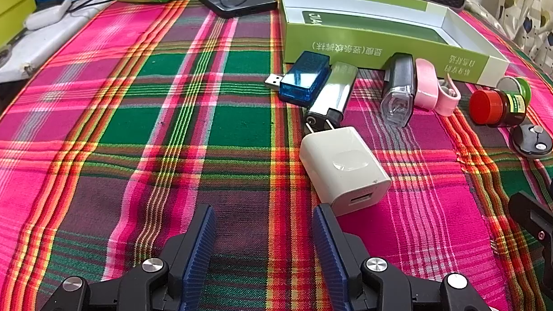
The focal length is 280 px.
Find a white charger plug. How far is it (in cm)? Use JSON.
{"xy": [347, 176], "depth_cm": 11.9}
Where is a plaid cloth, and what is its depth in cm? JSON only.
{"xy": [154, 115], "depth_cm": 17.7}
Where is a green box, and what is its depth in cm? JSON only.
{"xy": [337, 13], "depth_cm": 30.5}
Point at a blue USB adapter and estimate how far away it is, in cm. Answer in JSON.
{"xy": [302, 82], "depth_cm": 17.8}
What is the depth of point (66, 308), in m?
0.050
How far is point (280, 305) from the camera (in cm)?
9.8
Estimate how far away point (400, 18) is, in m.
0.311
